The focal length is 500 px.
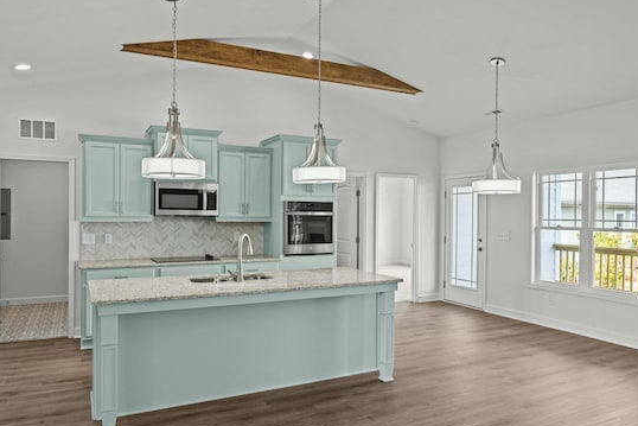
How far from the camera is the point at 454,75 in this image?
5.66 meters

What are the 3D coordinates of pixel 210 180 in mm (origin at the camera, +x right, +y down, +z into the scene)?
(-1269, -374, 5763)

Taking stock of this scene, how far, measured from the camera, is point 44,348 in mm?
5073

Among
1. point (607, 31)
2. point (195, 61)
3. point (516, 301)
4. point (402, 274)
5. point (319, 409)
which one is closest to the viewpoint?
point (319, 409)

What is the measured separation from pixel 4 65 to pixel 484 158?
596cm

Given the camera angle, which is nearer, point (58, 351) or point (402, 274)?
point (58, 351)

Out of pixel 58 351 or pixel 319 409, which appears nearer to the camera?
pixel 319 409

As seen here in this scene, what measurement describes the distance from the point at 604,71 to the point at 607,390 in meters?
2.99

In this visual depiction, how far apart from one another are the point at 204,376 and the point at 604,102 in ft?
16.8

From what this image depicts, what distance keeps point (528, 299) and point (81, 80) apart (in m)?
6.11

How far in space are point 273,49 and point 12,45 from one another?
2770 mm

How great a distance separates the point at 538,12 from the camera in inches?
164

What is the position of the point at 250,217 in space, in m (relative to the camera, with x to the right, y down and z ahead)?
(-0.84, 0.06, 6.05)

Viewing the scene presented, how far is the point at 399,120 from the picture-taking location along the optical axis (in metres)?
7.66

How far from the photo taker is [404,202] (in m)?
12.6

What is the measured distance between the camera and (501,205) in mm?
7007

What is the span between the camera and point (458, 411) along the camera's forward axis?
11.8 ft

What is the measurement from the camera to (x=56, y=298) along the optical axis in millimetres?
7422

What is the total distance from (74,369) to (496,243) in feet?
18.0

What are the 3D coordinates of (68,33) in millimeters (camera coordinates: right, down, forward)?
(-1978, -1412, 3848)

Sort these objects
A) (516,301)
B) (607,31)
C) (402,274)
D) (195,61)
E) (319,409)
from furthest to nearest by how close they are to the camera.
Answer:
(402,274) > (516,301) > (195,61) > (607,31) > (319,409)

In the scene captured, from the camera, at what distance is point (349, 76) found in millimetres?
6090

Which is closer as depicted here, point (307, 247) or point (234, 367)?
point (234, 367)
